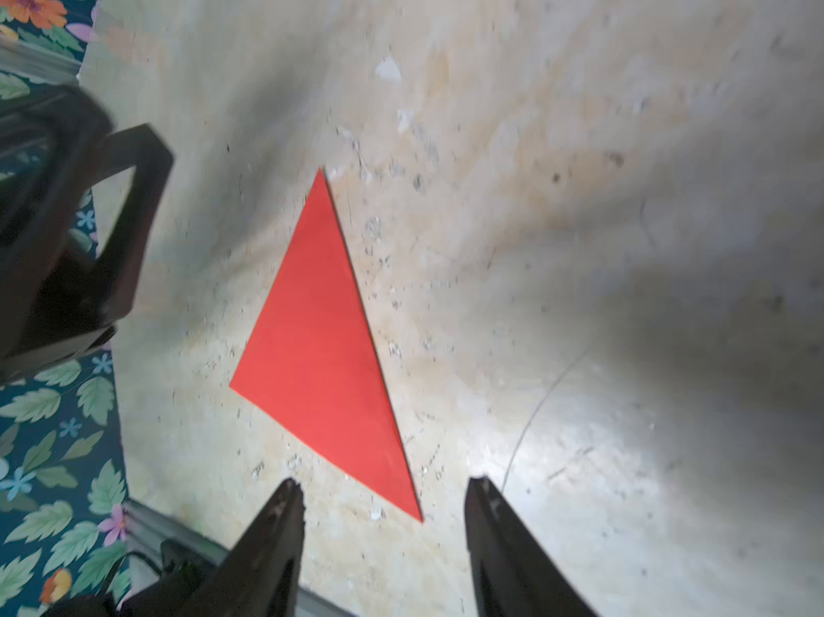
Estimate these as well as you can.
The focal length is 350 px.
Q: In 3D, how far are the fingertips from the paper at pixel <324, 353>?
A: Approx. 0.140 meters.
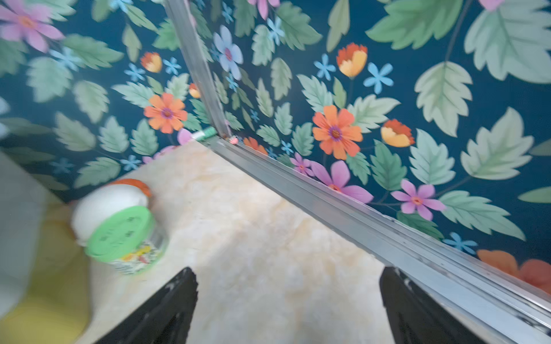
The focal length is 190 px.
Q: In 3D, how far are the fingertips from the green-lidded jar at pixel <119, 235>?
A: Approx. 0.243 meters.
